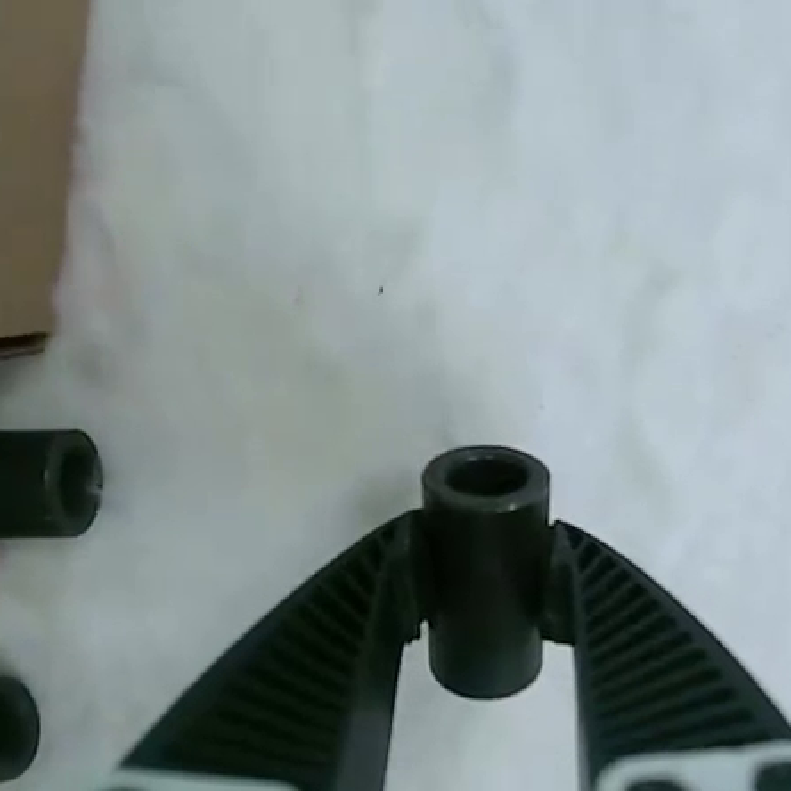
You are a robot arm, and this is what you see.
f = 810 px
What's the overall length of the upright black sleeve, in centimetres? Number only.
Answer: 3.9
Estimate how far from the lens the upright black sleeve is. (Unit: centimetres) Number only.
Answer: 11.7
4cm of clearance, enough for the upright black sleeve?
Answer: Yes
